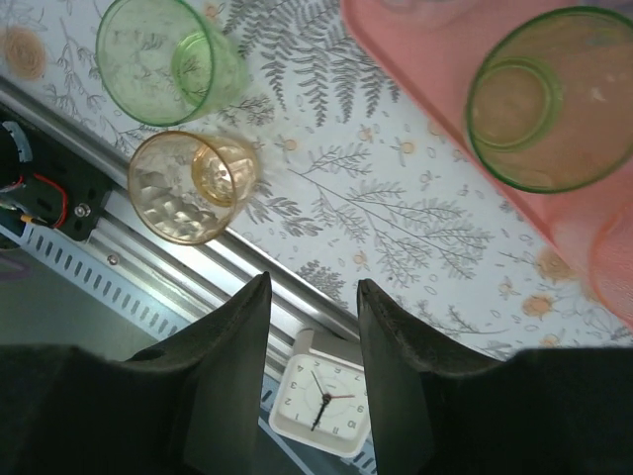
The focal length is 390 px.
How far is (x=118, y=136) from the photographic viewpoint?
1.060 ft

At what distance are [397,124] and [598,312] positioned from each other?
216 mm

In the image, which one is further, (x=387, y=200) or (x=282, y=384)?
(x=282, y=384)

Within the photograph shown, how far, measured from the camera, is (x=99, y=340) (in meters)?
0.400

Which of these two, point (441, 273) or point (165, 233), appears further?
point (441, 273)

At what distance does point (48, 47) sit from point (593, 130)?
387 millimetres

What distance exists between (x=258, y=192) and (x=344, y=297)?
0.115 metres

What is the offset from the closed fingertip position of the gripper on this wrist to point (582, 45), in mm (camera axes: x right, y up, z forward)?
(125, 109, 31)

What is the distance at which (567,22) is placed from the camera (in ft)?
0.567

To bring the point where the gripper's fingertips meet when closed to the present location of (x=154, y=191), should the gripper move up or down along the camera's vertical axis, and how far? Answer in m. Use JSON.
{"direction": "up", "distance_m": 0.049}

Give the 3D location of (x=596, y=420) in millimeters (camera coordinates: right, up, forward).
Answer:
(23, -15, 31)

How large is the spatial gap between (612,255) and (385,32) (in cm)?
23.0

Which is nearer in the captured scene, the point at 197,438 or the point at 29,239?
the point at 197,438

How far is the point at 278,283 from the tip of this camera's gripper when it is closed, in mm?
196

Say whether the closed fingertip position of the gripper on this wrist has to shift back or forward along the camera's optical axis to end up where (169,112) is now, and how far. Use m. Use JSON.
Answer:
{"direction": "forward", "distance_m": 0.098}

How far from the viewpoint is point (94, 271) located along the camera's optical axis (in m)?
0.369

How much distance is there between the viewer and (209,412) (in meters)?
0.066

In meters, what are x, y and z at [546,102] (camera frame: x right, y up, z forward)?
(0.152, 0.089, 0.256)

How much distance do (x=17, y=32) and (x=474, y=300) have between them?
1.402ft

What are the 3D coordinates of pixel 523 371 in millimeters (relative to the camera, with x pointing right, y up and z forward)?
(19, -12, 35)

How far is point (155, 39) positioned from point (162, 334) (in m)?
0.264

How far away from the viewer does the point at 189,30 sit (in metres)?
0.280

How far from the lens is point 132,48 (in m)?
0.243

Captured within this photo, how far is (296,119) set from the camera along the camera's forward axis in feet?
0.966

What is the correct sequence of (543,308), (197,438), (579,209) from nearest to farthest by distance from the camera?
(197,438)
(579,209)
(543,308)

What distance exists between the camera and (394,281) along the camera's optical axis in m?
0.322

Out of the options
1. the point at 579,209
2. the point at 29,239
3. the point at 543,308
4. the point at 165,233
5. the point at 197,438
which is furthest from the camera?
the point at 29,239
